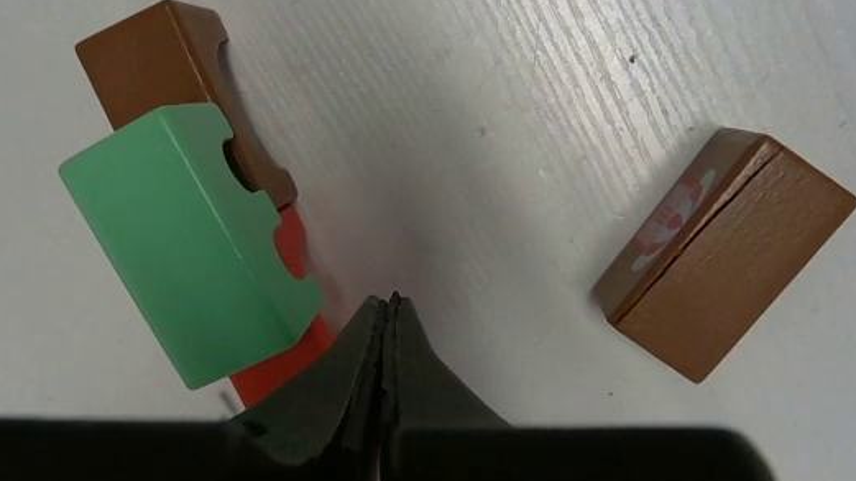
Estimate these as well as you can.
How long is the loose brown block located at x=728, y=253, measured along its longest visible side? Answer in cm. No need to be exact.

6 centimetres

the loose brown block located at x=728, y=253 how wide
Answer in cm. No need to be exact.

4 centimetres

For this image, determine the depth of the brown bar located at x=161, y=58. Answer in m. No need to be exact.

0.16 metres

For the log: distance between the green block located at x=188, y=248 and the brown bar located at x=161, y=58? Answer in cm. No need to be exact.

5 centimetres

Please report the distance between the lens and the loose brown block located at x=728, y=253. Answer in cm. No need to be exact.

16 centimetres

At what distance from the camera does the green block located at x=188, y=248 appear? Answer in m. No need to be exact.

0.14 metres

